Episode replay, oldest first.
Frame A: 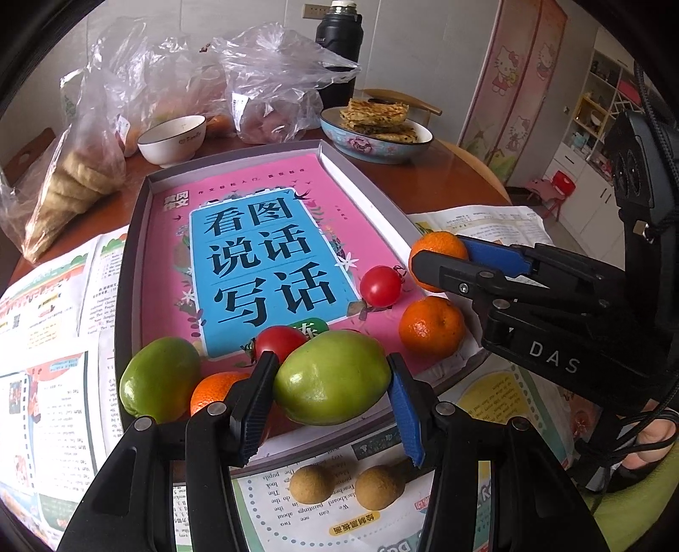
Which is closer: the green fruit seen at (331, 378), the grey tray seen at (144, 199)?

The green fruit.

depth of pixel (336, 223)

0.237 m.

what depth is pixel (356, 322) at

0.178 m.

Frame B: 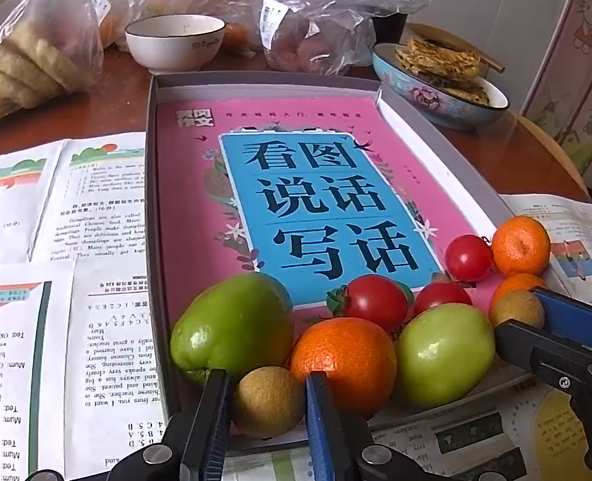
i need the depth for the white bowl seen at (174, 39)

0.336 m.

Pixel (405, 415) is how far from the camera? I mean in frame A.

0.083 m.

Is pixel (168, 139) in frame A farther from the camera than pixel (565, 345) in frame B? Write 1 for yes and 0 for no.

1

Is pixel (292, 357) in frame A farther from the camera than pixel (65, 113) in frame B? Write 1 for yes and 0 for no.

0

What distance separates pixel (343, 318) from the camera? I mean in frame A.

0.178 m.

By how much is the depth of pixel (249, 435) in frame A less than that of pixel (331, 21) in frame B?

0.308 m.

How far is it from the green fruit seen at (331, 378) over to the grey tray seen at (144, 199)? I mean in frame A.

0.269 m.

